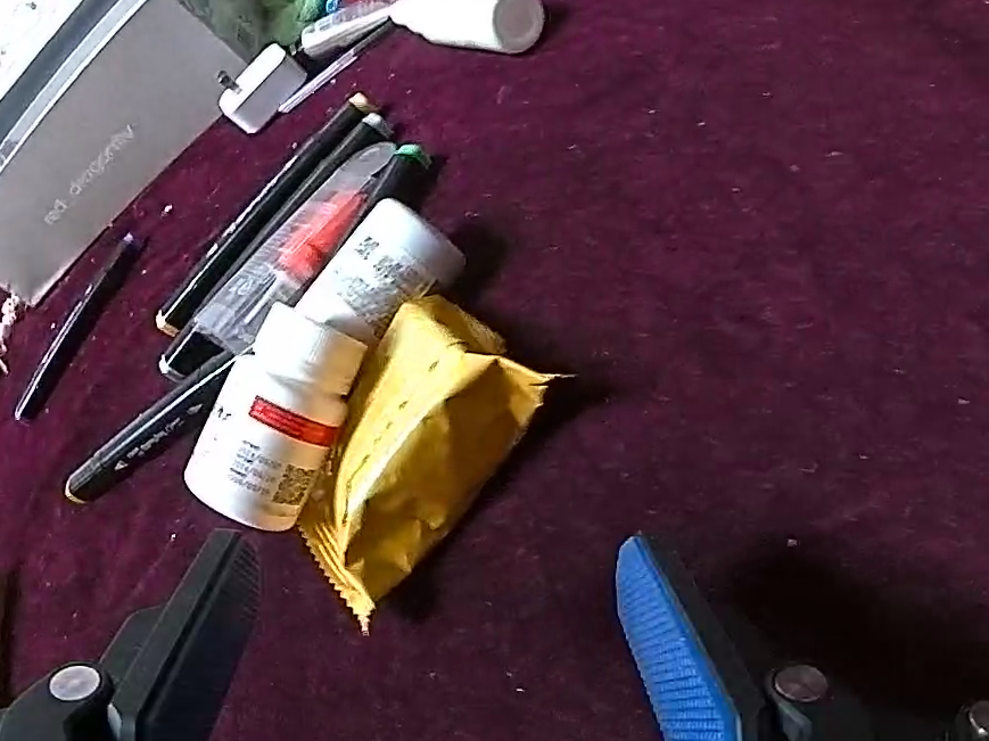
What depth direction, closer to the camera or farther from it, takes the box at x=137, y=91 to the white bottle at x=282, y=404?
closer

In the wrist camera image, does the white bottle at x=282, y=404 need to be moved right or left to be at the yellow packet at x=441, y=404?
right

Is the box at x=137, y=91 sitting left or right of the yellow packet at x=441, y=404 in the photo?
left

